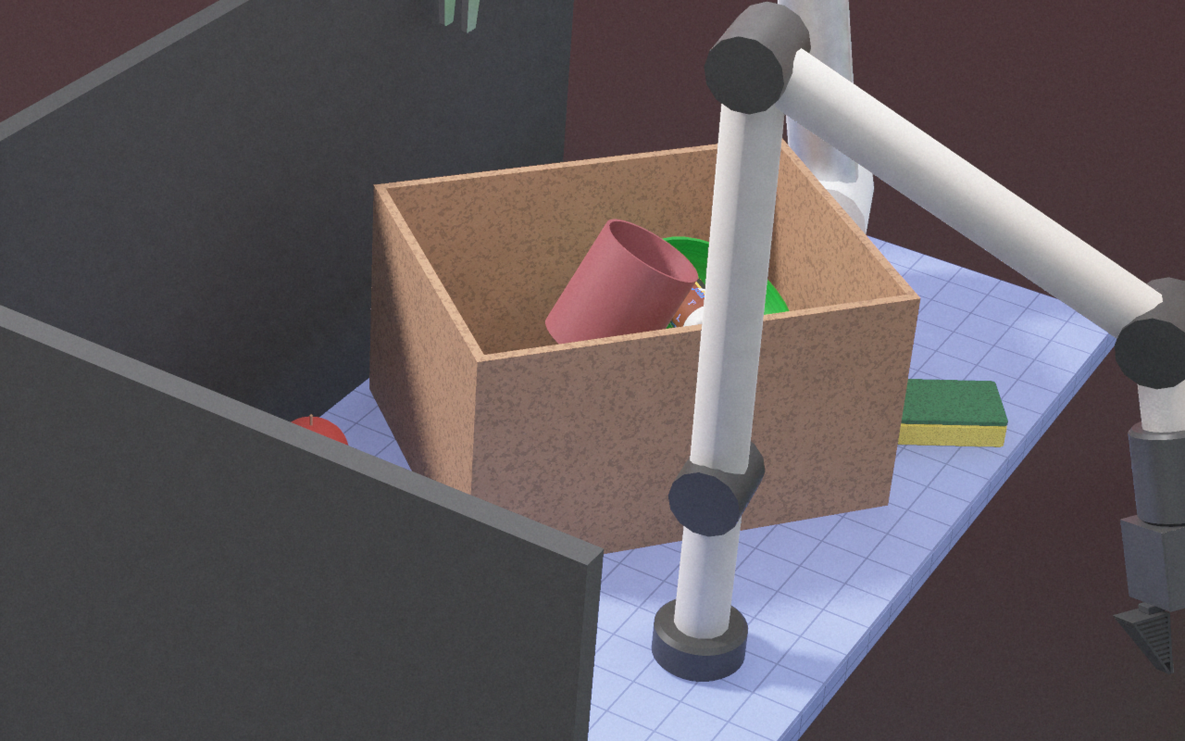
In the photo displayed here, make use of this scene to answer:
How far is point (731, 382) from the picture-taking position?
197.1 centimetres

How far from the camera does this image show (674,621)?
83.54 inches

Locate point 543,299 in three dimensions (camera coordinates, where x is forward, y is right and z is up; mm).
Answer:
(2447, -46, 67)

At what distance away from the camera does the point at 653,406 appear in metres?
2.180

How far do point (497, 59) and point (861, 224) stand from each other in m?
0.451

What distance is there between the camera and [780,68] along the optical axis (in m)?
1.808

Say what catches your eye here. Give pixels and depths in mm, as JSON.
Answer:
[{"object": "sponge", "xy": [953, 414], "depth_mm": 2416}]

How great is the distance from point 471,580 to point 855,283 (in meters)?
0.802

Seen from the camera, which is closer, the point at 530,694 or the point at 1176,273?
the point at 530,694

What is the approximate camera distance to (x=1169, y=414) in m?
1.907

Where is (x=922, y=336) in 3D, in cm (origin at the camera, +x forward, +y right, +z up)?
(258.6, 33.0, 3.4)

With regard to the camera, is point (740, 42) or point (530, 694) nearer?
point (530, 694)

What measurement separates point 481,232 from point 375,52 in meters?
0.232

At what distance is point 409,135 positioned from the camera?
102.23 inches

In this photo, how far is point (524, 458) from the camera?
7.095ft

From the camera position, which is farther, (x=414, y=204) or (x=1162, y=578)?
(x=414, y=204)

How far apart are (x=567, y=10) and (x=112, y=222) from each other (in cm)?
77.3

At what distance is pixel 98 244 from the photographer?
2.186m
